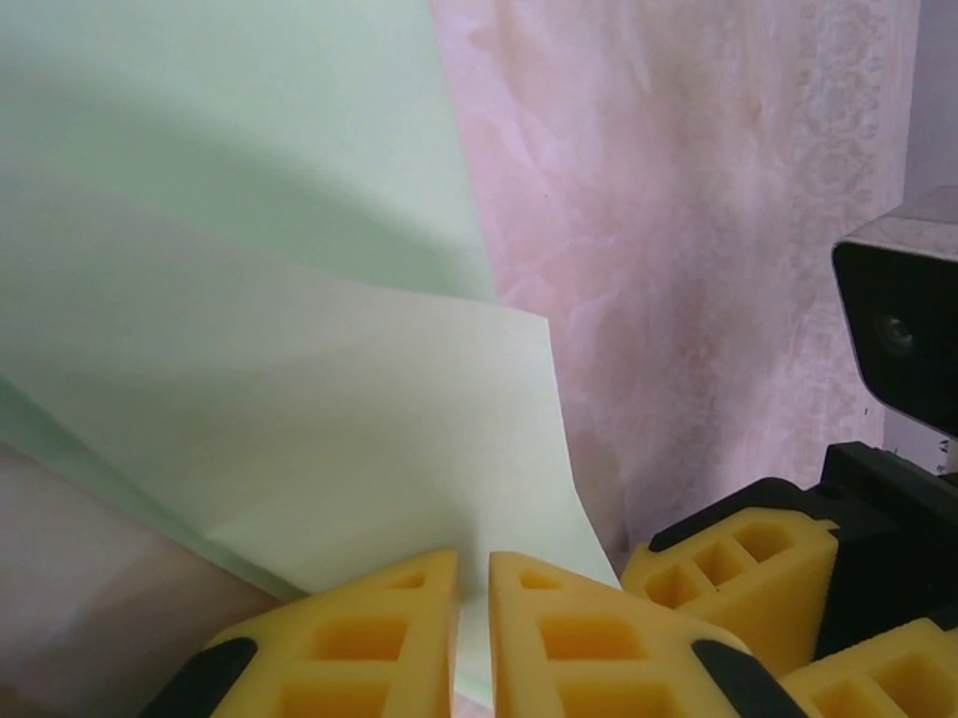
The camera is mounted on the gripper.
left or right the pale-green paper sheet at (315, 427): left
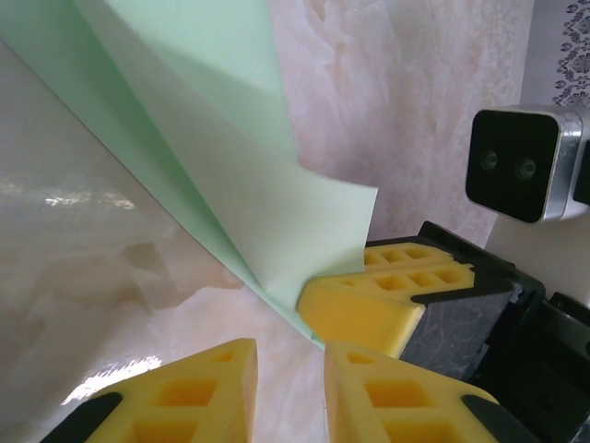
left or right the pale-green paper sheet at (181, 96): left
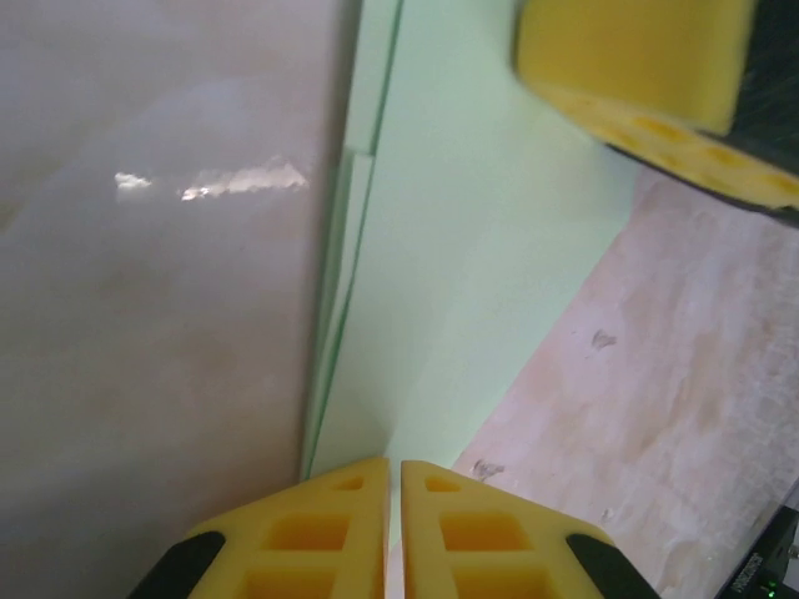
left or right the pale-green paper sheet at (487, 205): right
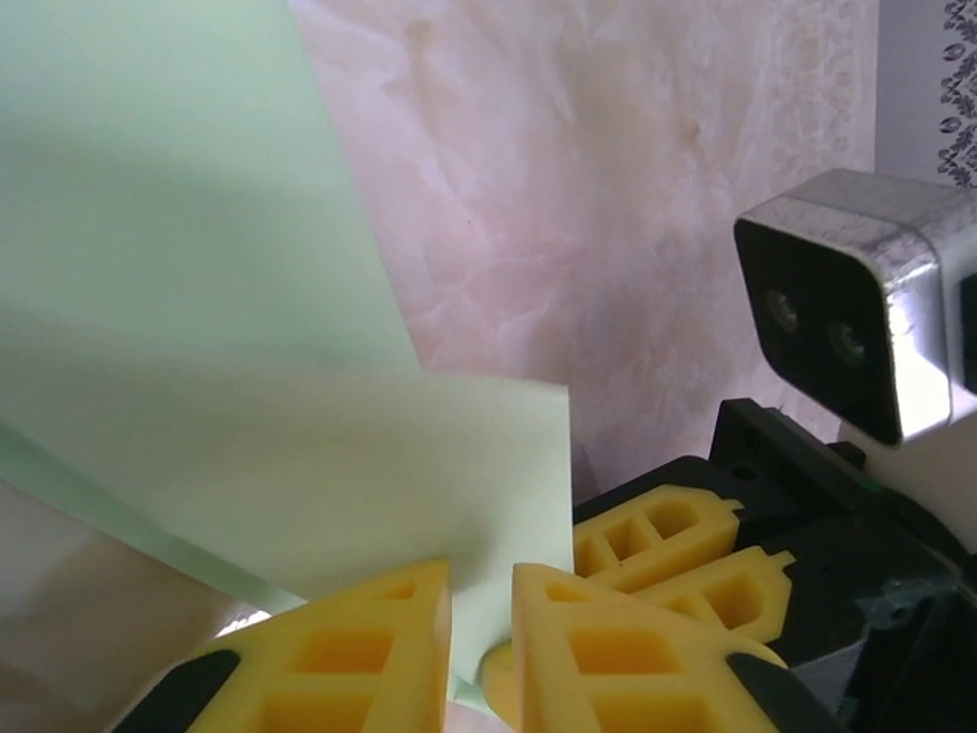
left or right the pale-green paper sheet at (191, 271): left
